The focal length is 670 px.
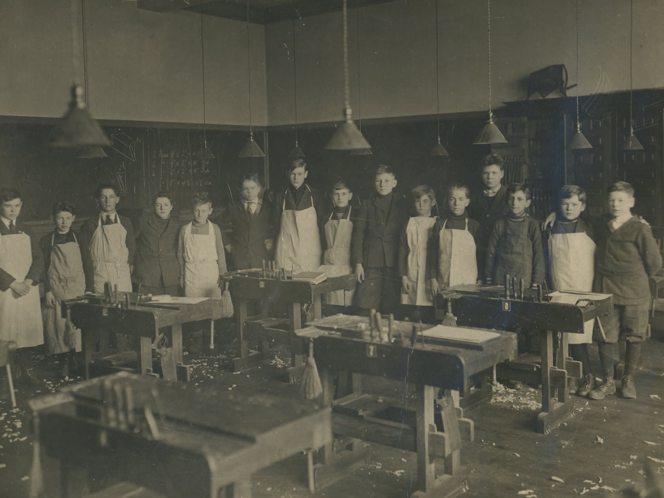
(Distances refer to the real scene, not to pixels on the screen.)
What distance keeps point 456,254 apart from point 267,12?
2.42 metres

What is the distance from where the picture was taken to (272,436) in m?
2.74

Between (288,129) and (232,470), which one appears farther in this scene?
(288,129)

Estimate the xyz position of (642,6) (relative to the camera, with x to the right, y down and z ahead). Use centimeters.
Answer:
(157, -123, 338)

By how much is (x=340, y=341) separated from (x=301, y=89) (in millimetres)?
3262

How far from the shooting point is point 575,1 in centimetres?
422

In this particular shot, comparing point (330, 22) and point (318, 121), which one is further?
point (318, 121)

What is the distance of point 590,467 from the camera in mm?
3674

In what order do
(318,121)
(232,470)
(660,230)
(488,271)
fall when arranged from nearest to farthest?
(232,470) → (660,230) → (488,271) → (318,121)

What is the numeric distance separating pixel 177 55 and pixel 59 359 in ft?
7.96

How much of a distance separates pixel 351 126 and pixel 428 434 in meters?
1.65

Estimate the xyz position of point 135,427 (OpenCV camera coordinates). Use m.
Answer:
(-0.87, 0.79, 2.96)

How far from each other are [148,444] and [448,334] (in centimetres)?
164

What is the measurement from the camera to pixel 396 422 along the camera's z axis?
3.60m

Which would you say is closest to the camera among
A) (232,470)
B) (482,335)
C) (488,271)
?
(232,470)

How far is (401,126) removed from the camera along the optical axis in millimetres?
7482

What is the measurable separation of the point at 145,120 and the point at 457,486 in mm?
3791

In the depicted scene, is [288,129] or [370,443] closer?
[370,443]

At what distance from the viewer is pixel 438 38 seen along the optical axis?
6.18 metres

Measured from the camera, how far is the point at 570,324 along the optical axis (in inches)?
164

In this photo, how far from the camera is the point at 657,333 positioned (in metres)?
5.14

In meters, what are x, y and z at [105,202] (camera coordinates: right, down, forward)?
(-1.78, -0.36, 5.29)

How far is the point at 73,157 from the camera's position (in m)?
5.26
